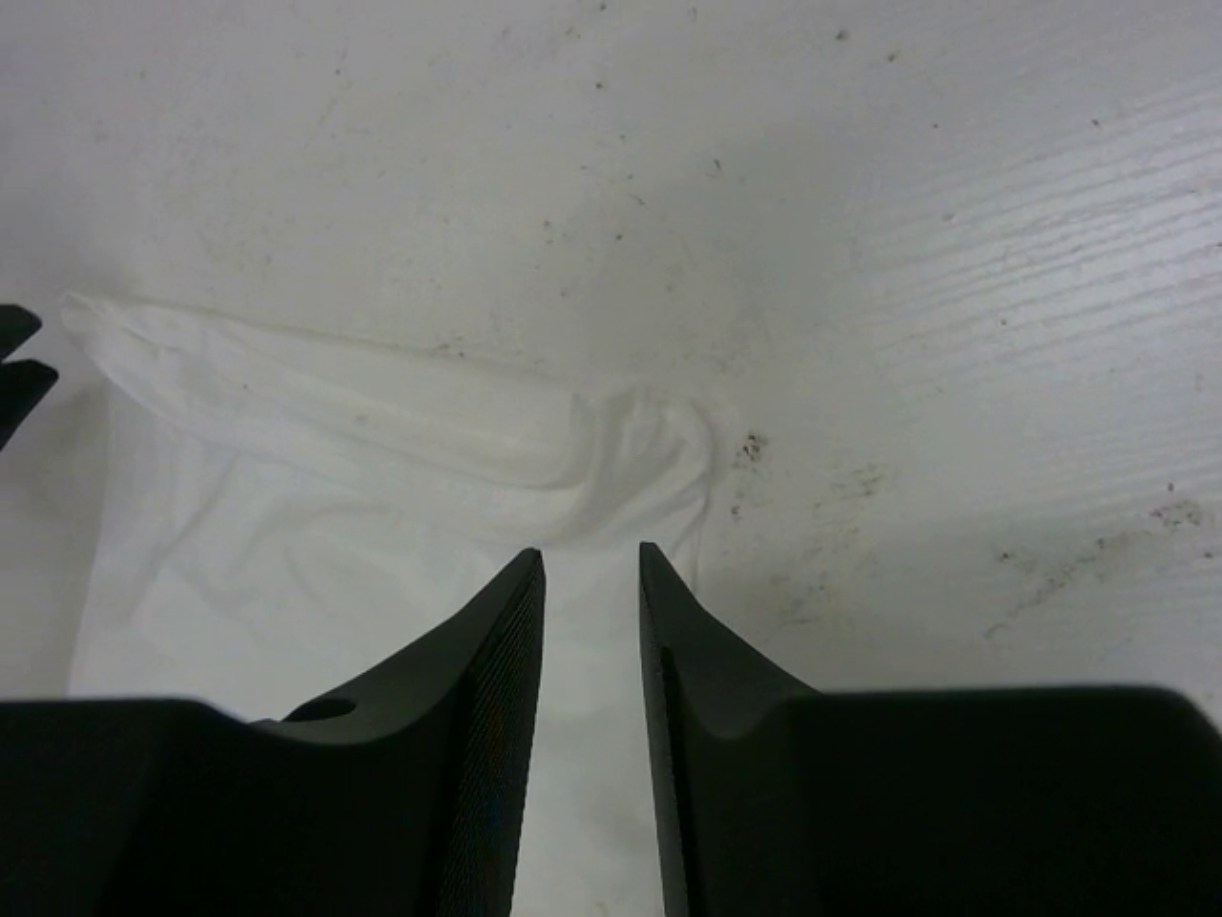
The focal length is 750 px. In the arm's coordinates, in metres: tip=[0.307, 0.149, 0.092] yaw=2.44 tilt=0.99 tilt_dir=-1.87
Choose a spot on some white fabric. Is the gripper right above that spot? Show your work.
White fabric: pixel (316, 495)
Where the gripper would land: (732, 533)
Error right in the picture ≈ -0.174 m
Error up in the picture ≈ 0.009 m
Picture right, in the arm's axes = (cos(yaw), sin(yaw)) = (cos(2.44), sin(2.44)) = (-0.764, 0.645)
Picture up, in the arm's axes = (-sin(yaw), cos(yaw)) = (-0.645, -0.764)
Move = error right × picture right + error up × picture up = -0.174 × (-0.764, 0.645) + 0.009 × (-0.645, -0.764) = (0.127, -0.119) m
New position = tip + move = (0.307, 0.149) + (0.127, -0.119) = (0.434, 0.030) m
Distance to move = √(0.127² + (-0.119)²) = 0.174 m
Lined up (within 0.02 m)? 0.174 ≥ 0.02, so no
